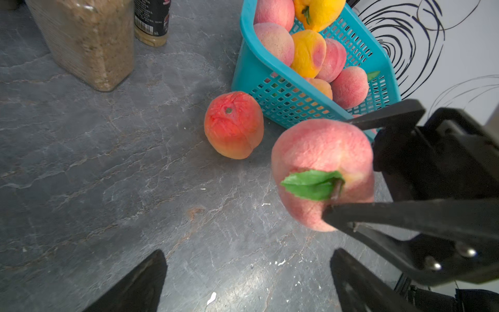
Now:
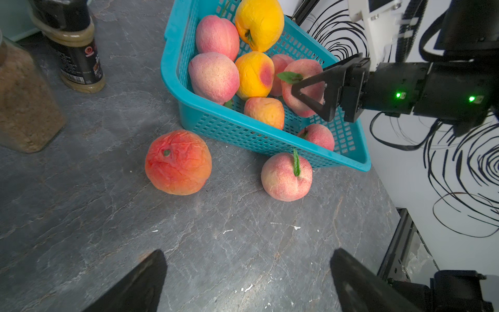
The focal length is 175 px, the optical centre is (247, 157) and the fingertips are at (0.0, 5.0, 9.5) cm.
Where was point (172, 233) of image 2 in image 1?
[217, 194]
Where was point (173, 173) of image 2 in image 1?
[235, 131]
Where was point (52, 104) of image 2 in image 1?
[130, 45]
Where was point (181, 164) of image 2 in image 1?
[243, 123]
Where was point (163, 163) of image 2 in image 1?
[225, 119]
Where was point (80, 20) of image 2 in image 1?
out of view
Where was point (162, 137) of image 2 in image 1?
[223, 96]
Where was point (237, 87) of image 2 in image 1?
[291, 62]
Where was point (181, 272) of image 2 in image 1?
[223, 233]
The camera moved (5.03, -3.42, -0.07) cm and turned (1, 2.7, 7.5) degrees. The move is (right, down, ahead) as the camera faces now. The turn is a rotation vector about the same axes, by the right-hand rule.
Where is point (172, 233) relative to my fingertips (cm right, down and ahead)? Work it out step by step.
Same point in image 1: (217, 194)
Lens distortion: small
With the camera's turn undone = (217, 194) rotated by (-1, -2.7, -7.5) degrees = (214, 202)
Shift in x = 214 − 172 = 42 px
Pixels from centre = 214 − 247 = -33 px
Depth = (focal length × move right − pixels from centre × move ahead) ÷ shift = (175 × 5.03 − (-33) × (-0.07)) ÷ 42 = (880.25 − 2.31) ÷ 42 = 877.94 ÷ 42 = 20.9 cm
Right of the camera ≈ -9.0 cm
Down from the camera ≈ 8.5 cm
From the fingertips = (right, down, depth) − fingertips = (-9.0, 8.5, 20.9) − (0.0, 5.0, 9.5) = (-9.0, 3.5, 11.4) cm
Would closing now pinch that exact spot? no
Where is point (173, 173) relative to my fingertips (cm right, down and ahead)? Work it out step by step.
Same point in image 1: (235, 131)
Lens distortion: small
With the camera's turn undone = (235, 131) rotated by (-1, -2.7, -7.5) degrees = (224, 136)
Shift in x = 224 − 173 = 51 px
Pixels from centre = 224 − 247 = -23 px
Depth = (focal length × move right − pixels from centre × move ahead) ÷ shift = (175 × 5.03 − (-23) × (-0.07)) ÷ 51 = (880.25 − 1.61) ÷ 51 = 878.64 ÷ 51 = 17.2 cm
Right of the camera = (x − centre x) × depth ÷ focal length = (173 − 247) × 17.2 ÷ 175 = -7.3 cm
Down from the camera = (y − centre y) × depth ÷ focal length = (173 − 157) × 17.2 ÷ 175 = 1.6 cm
From the fingertips = (right, down, depth) − fingertips = (-7.3, 1.6, 17.2) − (0.0, 5.0, 9.5) = (-7.3, -3.4, 7.7) cm
Would closing now pinch that exact spot? no
